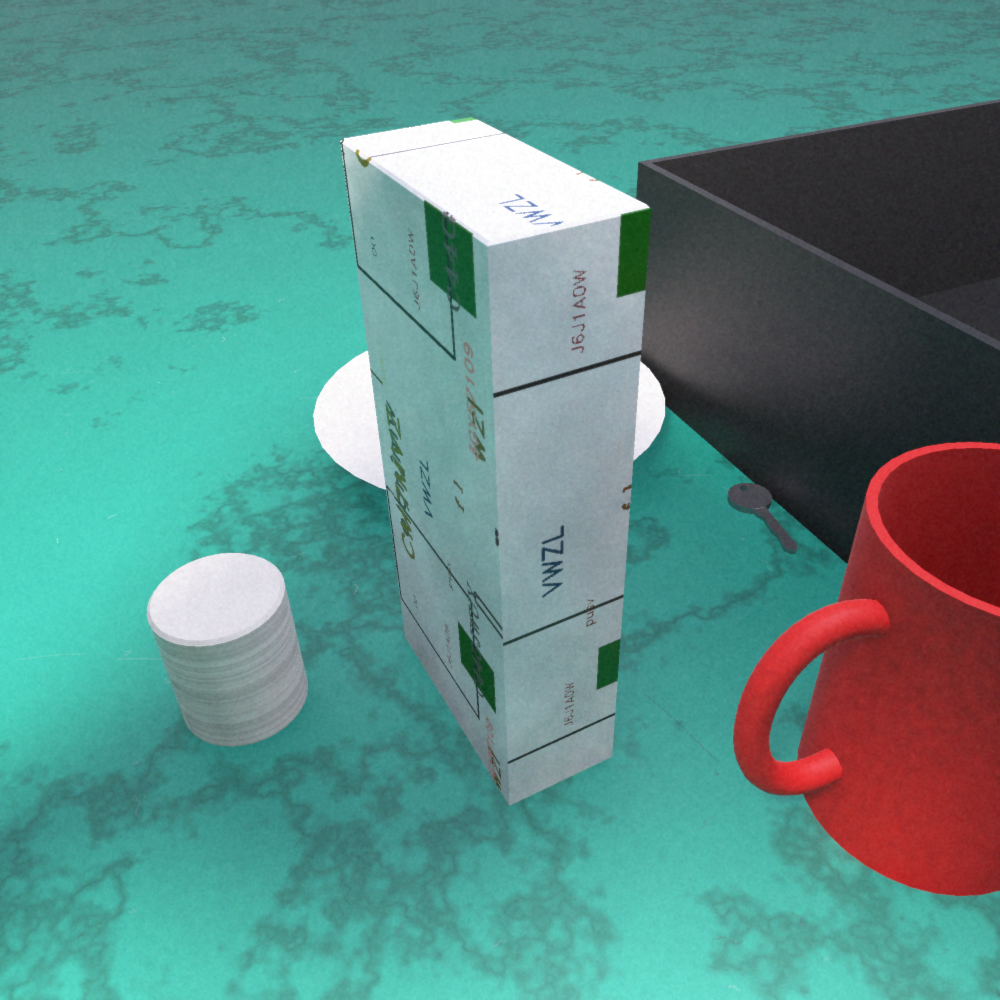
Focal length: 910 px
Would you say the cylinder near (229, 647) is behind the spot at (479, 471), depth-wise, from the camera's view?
Yes.

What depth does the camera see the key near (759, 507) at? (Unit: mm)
Roughly 419mm.

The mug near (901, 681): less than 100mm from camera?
No.

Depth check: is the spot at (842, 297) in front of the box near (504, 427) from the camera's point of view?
No.

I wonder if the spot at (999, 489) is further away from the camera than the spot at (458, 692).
No.

